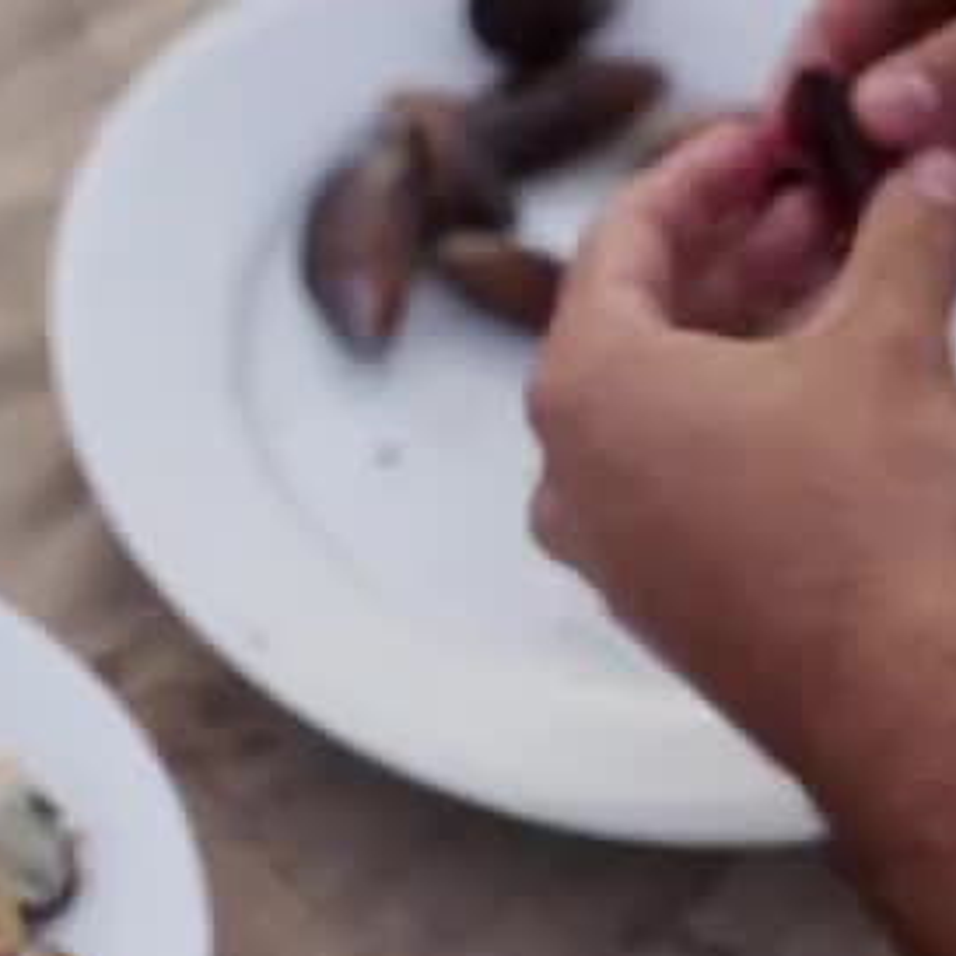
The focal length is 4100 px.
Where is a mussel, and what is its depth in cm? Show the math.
Location: (502, 278)
Edges: (435, 246), (558, 306)
Span in pixels = sqrt((558 - 435)**2 + (306 - 246)**2) = 137 px
Real span ~ 3.4 cm
Distance from the camera = focal length * real span / span in pixels = 4100 * 3.4 / 137 = 101.8 cm
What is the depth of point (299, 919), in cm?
93.9
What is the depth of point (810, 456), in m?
0.810
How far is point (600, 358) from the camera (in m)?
0.835
